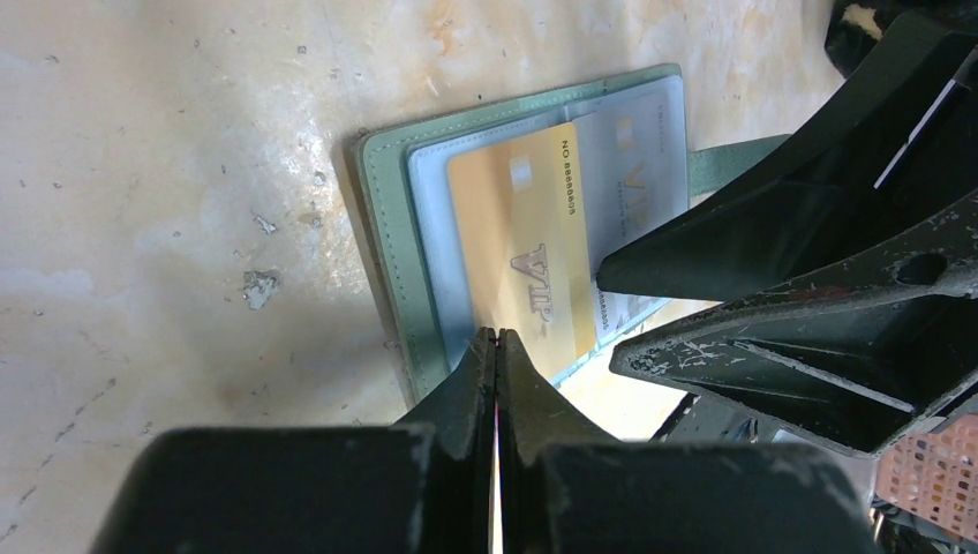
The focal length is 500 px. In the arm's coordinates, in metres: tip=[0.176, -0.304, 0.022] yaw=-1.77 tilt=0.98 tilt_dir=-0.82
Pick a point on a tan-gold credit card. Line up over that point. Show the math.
Tan-gold credit card: at (514, 179)
Where the gripper would land: (469, 333)
Offset right in the image ≈ 0.008 m
Offset up in the image ≈ 0.047 m
Image right, in the arm's axes = (cos(yaw), sin(yaw)) = (cos(-1.77), sin(-1.77)) = (-0.198, -0.980)
Image up, in the arm's axes = (-sin(yaw), cos(yaw)) = (0.980, -0.198)
Move = offset right × image right + offset up × image up = 0.008 × (-0.198, -0.980) + 0.047 × (0.980, -0.198) = (0.044, -0.017) m
Target = tip + move = (0.176, -0.304) + (0.044, -0.017) = (0.220, -0.321) m
Distance to move = √(0.044² + (-0.017)²) = 0.047 m
Lined up before the move (within 0.02 m)? 0.047 ≥ 0.02, so no
